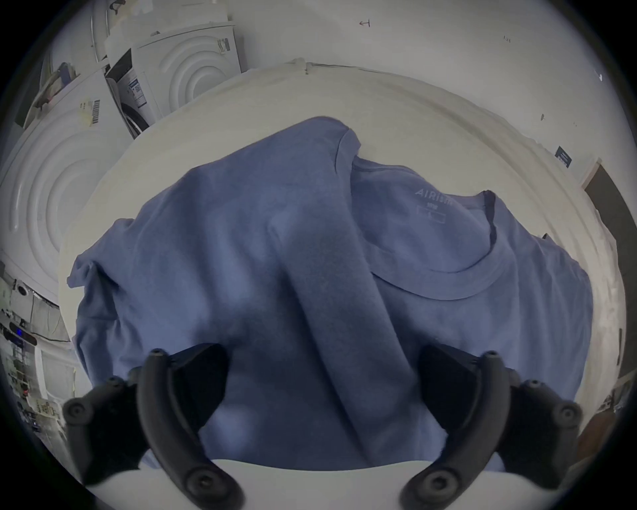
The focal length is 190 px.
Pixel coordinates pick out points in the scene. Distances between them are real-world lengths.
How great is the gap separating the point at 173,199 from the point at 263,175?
2.68 inches

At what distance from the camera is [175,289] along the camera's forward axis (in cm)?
8.8

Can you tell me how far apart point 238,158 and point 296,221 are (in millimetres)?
68

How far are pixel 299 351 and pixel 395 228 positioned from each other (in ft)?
0.274

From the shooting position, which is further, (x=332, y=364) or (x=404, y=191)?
(x=404, y=191)

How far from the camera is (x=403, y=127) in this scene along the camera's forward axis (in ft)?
0.583

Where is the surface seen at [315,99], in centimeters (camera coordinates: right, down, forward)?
(-0.5, -23.4, 22.2)

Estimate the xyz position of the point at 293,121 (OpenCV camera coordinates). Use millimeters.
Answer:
(-30, -157, 183)

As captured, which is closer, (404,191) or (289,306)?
(289,306)

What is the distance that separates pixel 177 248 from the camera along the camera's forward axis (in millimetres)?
92

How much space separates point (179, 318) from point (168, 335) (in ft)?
0.048

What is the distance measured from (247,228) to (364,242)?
63 mm

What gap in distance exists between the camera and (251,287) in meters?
0.087

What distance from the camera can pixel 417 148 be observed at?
0.158 metres

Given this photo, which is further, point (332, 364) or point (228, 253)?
point (228, 253)

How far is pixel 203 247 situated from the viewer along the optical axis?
0.094 metres

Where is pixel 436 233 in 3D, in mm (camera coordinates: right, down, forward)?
(71, -13, 100)

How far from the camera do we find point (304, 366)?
7.5 centimetres

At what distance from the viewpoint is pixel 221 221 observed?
98mm

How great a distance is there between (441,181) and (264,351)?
0.182 m

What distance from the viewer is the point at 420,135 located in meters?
0.172
